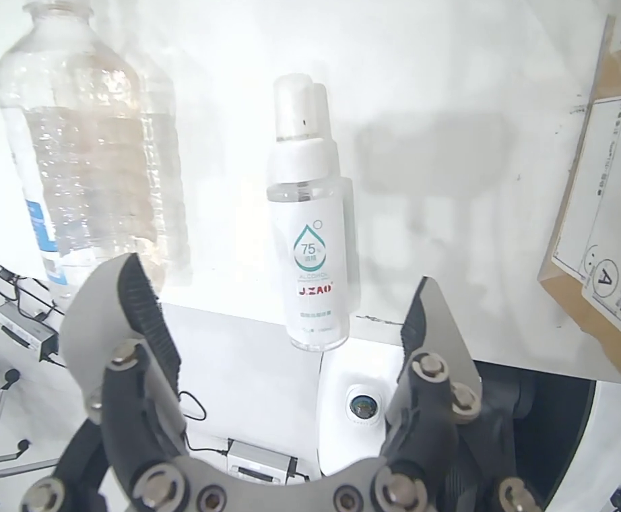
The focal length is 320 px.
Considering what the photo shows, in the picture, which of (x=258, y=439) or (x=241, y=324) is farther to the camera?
(x=258, y=439)

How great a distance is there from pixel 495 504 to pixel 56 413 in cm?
193.5

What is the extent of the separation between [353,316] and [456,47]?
15.5 cm

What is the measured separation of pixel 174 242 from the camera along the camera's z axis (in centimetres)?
21.8

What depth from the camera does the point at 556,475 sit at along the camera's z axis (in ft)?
1.827

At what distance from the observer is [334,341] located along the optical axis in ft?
0.586

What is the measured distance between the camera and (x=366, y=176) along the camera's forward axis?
0.595 ft

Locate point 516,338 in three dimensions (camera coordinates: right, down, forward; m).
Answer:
(0.127, 0.051, 0.201)

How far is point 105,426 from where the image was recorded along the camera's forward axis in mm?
62

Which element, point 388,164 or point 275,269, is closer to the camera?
point 388,164

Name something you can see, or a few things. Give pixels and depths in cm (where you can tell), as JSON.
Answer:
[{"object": "small white spray bottle", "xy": [310, 220], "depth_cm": 15.0}, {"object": "clear water bottle", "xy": [75, 137]}]

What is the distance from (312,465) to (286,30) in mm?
1355

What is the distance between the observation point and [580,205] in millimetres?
152

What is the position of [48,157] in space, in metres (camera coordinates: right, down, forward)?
(-0.127, -0.049, 0.145)

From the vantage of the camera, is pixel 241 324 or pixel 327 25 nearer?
pixel 327 25

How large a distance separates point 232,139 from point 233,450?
4.234 feet

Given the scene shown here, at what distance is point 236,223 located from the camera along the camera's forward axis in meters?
0.206

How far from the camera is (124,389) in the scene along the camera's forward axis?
70 mm
